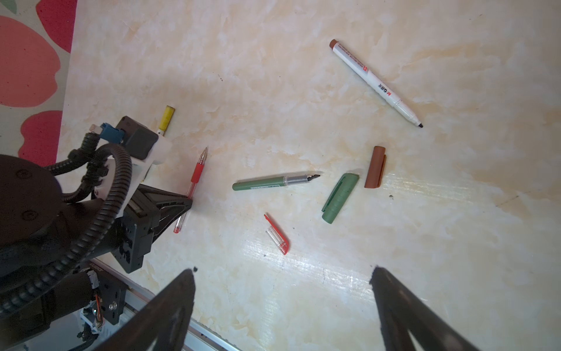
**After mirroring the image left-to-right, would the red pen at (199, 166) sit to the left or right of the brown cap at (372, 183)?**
right

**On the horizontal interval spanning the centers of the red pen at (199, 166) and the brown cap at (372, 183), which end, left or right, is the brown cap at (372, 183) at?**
right

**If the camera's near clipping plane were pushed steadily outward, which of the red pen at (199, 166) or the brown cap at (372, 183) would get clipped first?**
the brown cap

